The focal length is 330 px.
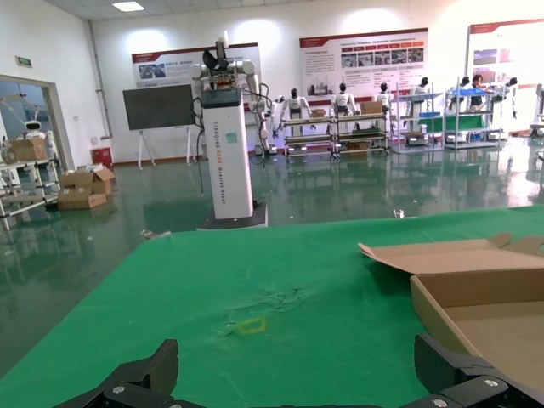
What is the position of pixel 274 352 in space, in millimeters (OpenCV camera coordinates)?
(7, 201, 446)

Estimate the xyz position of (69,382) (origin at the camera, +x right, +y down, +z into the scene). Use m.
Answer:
(-0.258, 0.232, 0.424)

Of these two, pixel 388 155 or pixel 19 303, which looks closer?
pixel 19 303

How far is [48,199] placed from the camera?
186.41 inches

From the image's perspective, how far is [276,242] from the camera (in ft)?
2.632

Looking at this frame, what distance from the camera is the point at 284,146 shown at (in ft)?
20.584

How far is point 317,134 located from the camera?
6.108m

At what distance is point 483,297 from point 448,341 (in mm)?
167

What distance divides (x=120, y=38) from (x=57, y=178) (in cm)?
326.5

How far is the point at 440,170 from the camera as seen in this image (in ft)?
14.931

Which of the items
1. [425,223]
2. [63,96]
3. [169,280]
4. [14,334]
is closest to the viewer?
[169,280]

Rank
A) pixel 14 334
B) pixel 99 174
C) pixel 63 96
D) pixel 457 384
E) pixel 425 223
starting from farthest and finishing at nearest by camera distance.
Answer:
1. pixel 63 96
2. pixel 99 174
3. pixel 14 334
4. pixel 425 223
5. pixel 457 384

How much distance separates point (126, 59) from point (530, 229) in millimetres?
7465

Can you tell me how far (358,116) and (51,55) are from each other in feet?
17.965

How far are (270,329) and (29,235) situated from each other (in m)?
4.068

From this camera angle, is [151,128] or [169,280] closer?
[169,280]

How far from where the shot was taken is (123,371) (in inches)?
5.55

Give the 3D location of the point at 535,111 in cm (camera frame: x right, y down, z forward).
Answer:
(507.9, -172.8, 629.1)

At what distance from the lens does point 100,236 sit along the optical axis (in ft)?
11.291

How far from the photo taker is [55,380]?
43.2cm

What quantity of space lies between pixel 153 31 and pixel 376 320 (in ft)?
24.248

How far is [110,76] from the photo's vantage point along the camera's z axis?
6.790m

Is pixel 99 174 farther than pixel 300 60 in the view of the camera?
No
